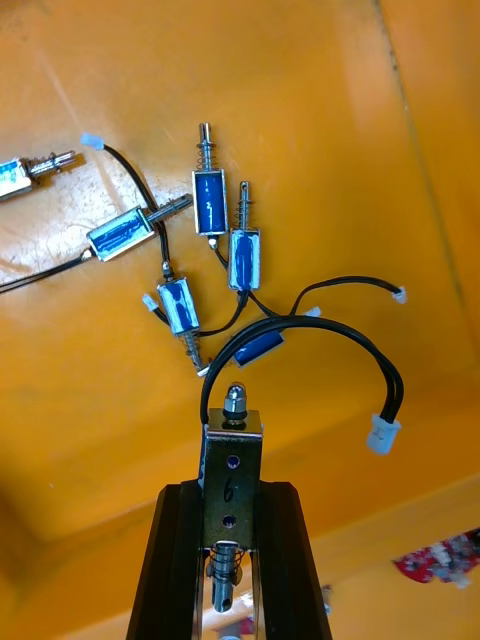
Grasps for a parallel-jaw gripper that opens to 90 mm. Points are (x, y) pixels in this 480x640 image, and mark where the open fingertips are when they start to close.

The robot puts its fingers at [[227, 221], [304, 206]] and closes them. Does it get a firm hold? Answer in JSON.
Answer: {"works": false, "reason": "finger_hits_object"}

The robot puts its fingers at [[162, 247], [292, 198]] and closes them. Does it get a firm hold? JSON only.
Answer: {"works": false, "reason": "blocked"}

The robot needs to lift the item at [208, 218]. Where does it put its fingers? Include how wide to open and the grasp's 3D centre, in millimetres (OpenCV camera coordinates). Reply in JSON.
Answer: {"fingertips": [[176, 234], [278, 228]], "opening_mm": 52, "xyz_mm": [-2, -40, 201]}

